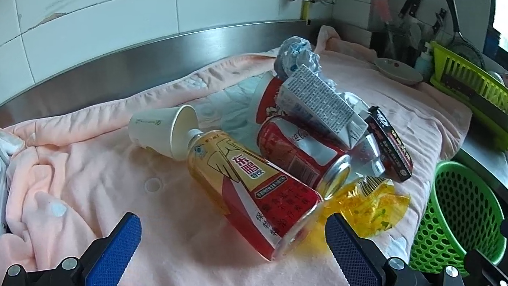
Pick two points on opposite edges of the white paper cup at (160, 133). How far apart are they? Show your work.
Actual size ~ 5.9 cm
Endpoints: (154, 150), (171, 107)
Size in pixels = sqrt((171 - 154)**2 + (150 - 107)**2) = 46 px
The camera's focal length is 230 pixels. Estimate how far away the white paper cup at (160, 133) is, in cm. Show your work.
Depth = focal length * actual size / size in pixels = 230 * 5.9 / 46 = 29.5 cm
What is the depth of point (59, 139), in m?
0.31
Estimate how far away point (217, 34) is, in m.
0.49
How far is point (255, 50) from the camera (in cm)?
57.4
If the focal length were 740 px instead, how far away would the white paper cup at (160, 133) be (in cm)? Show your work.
Depth = focal length * actual size / size in pixels = 740 * 5.9 / 46 = 94.9 cm
